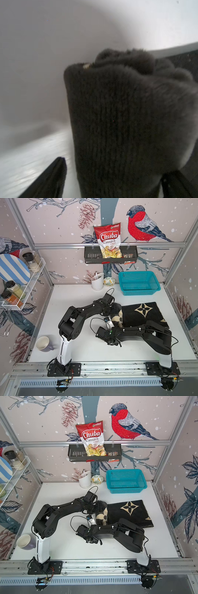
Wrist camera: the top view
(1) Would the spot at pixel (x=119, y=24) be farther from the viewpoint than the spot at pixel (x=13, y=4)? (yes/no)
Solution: yes
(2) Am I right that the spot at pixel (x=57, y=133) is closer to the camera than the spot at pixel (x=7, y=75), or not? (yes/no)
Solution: no
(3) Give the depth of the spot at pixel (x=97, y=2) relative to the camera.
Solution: Around 11.5 cm.
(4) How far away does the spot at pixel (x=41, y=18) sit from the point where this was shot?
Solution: Looks like 10.3 cm.
